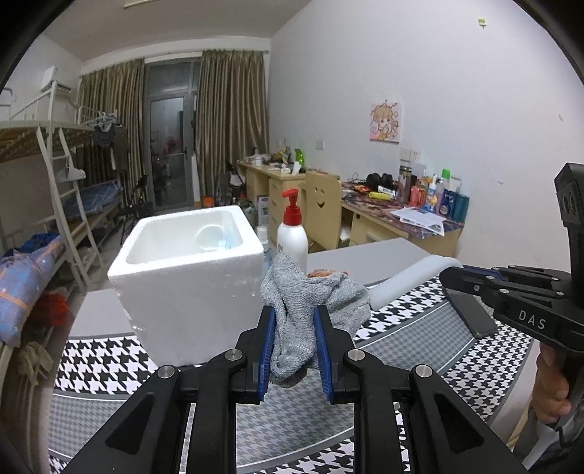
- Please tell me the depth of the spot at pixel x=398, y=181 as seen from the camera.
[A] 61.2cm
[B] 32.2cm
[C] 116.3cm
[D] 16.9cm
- [C]
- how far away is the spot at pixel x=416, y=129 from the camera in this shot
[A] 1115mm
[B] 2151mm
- [A]
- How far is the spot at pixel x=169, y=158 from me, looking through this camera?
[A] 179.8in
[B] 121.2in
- [B]
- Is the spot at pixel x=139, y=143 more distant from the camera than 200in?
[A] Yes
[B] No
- [B]
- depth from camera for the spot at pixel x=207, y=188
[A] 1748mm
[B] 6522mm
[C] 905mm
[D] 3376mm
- [D]
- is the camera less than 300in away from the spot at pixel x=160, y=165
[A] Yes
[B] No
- [A]
